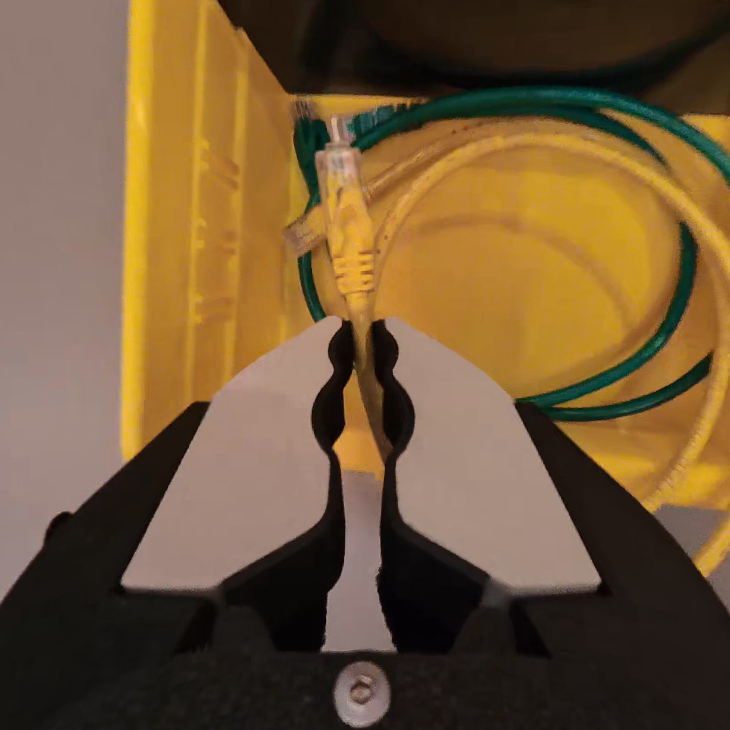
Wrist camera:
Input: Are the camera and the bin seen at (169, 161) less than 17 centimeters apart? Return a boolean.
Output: True
